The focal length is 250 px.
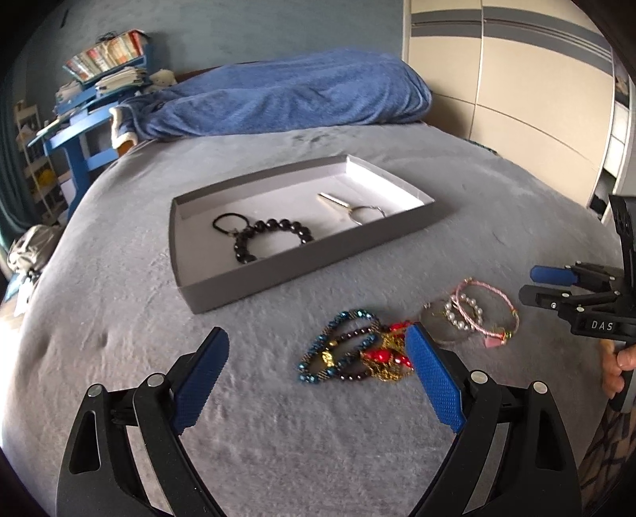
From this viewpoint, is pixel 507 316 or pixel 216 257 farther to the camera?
pixel 216 257

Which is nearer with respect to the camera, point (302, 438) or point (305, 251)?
point (302, 438)

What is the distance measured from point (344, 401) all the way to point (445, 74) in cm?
195.5

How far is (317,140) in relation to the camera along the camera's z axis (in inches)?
24.31

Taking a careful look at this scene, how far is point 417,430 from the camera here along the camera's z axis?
0.389 feet

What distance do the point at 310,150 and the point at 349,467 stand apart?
22.41 inches

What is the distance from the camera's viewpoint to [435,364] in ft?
0.259

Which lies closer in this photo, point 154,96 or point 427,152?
point 427,152

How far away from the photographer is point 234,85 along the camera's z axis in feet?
2.797

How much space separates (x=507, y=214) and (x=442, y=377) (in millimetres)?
413

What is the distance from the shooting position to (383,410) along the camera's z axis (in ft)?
0.435

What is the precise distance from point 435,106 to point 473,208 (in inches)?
63.21

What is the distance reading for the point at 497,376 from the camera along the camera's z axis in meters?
0.138

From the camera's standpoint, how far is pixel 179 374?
0.070m

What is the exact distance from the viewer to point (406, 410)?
0.429 ft

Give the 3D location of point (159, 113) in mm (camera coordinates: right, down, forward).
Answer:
(-619, -585, 675)

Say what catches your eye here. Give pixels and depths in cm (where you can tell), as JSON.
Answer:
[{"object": "black hair tie", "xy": [227, 223]}, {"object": "black bead bracelet", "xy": [274, 239]}, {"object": "rumpled blue blanket", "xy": [278, 100], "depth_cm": 78.7}, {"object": "key ring", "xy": [368, 213]}]

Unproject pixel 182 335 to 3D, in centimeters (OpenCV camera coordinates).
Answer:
(-11.2, 6.0, 17.3)
